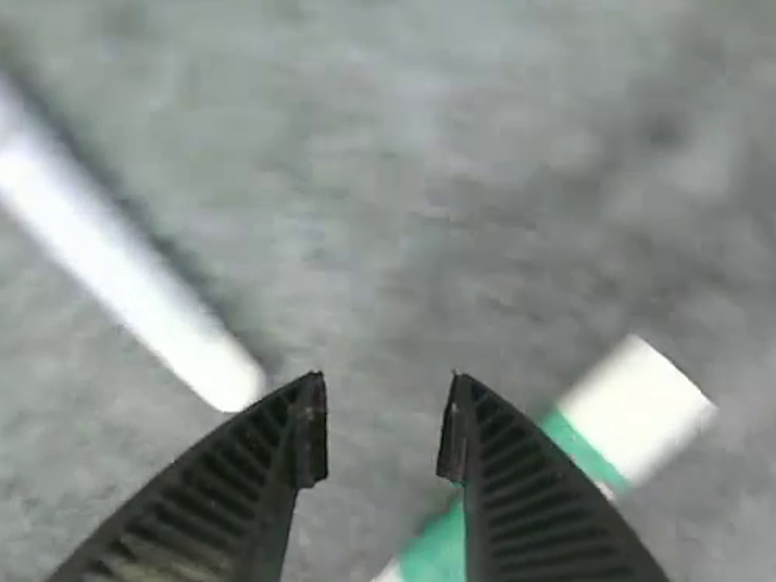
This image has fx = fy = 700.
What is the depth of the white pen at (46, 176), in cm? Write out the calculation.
Real size ≈ 1.8 cm
Opposite edges: (6, 212), (73, 154)
Size in pixels = √((73 − 6)² + (212 − 154)²) = 89 px
Distance from the camera = focal length × real size ÷ size in pixels = 700 × 1.8 ÷ 89 = 14.2 cm
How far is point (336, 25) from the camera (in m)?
0.133
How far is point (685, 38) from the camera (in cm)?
13.6
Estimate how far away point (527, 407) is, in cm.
15.6
